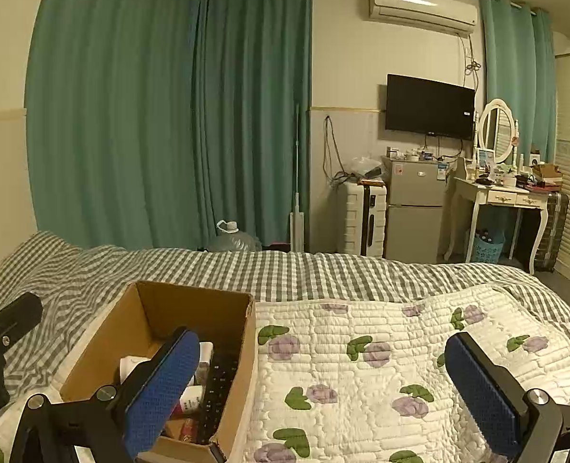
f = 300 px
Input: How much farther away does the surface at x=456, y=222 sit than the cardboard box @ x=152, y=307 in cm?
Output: roughly 164 cm
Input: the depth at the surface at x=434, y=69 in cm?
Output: roughly 183 cm
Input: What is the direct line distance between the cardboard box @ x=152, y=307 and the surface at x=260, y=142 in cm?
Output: roughly 197 cm
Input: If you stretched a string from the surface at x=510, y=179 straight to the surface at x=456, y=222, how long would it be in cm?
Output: roughly 57 cm
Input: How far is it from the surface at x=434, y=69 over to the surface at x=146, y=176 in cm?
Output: roughly 217 cm
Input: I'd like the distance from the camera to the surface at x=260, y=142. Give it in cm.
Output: roughly 221 cm
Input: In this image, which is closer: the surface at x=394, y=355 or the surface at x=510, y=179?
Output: the surface at x=394, y=355
